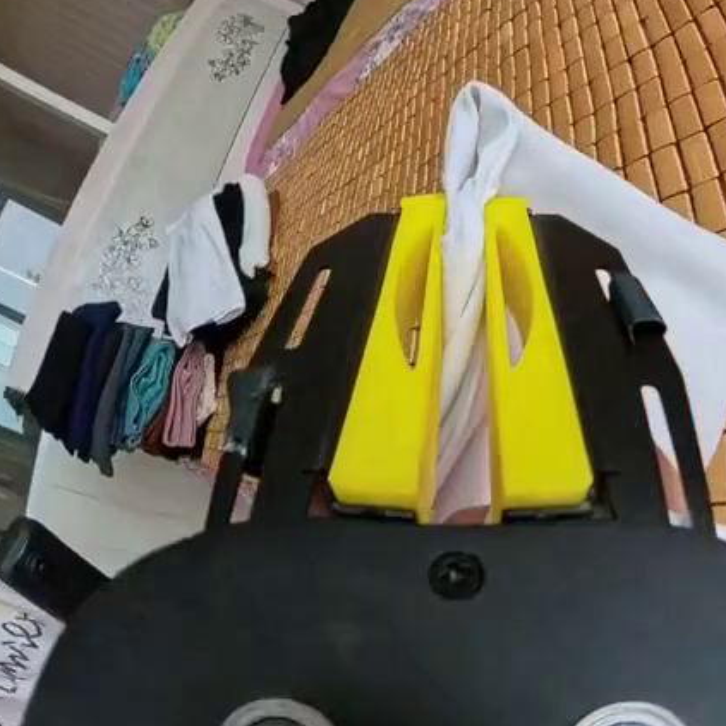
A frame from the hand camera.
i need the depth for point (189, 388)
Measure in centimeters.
about 113.5 centimeters

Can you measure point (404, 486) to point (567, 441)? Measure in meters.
about 0.024 meters

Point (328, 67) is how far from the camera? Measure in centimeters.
about 126.4 centimeters

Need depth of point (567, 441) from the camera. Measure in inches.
about 2.6 inches

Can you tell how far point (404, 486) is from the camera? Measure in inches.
about 2.7 inches

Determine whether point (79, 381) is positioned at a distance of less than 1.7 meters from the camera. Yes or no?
yes

